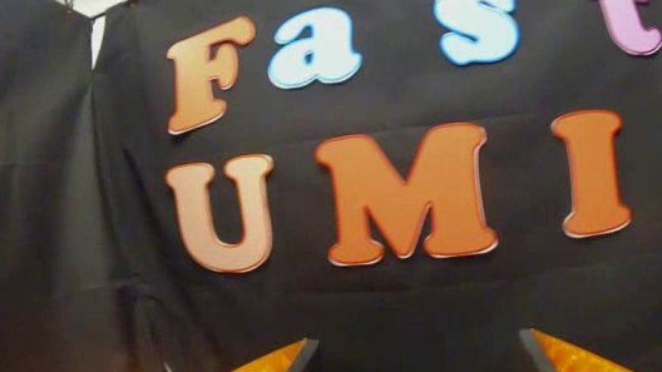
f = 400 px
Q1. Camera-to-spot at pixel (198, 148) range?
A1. 1008 mm

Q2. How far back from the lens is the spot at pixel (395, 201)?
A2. 875 mm

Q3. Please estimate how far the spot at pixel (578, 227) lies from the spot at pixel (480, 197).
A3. 242 mm

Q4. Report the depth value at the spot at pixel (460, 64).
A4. 864 mm

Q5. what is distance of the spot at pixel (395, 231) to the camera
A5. 871 mm

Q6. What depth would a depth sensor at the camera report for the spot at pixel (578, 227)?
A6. 770 mm

